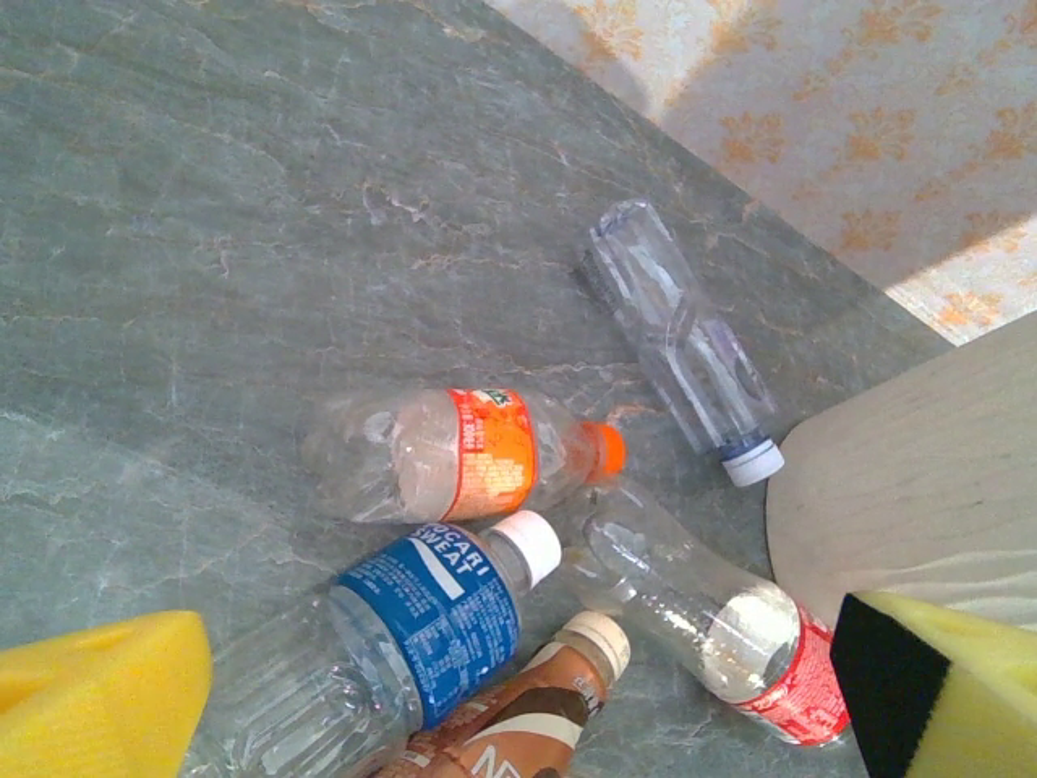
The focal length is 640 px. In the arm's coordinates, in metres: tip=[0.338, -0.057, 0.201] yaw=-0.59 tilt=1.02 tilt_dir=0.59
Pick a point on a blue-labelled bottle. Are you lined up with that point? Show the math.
Blue-labelled bottle: at (321, 692)
Where the gripper would land if it went straight down: (294, 665)
Gap right in the image ~ 0.009 m
Gap up in the image ~ -0.007 m
Image right, in the arm's axes = (cos(yaw), sin(yaw)) = (cos(-0.59), sin(-0.59)) = (0.831, -0.556)
Image up, in the arm's axes = (-sin(yaw), cos(yaw)) = (0.556, 0.831)
Move = gap right * image right + gap up * image up = 0.009 * (0.831, -0.556) + (-0.007) * (0.556, 0.831) = (0.004, -0.011) m
Target = tip + move = (0.338, -0.057) + (0.004, -0.011) = (0.342, -0.068) m
Distance to move = sqrt(0.004**2 + (-0.011)**2) = 0.012 m
Lined up (within 0.02 m)? 0.012 < 0.02, so yes
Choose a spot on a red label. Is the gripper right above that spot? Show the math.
Red label: at (804, 712)
Where the gripper would land if it went straight down: (294, 665)
Gap right in the image ~ 0.231 m
Gap up in the image ~ -0.016 m
Image right, in the arm's axes = (cos(yaw), sin(yaw)) = (cos(-0.59), sin(-0.59)) = (0.831, -0.556)
Image up, in the arm's axes = (-sin(yaw), cos(yaw)) = (0.556, 0.831)
Move = gap right * image right + gap up * image up = 0.231 * (0.831, -0.556) + (-0.016) * (0.556, 0.831) = (0.183, -0.142) m
Target = tip + move = (0.338, -0.057) + (0.183, -0.142) = (0.521, -0.199) m
Distance to move = sqrt(0.183**2 + (-0.142)**2) = 0.232 m
Lined up (within 0.02 m)? 0.232 >= 0.02, so no
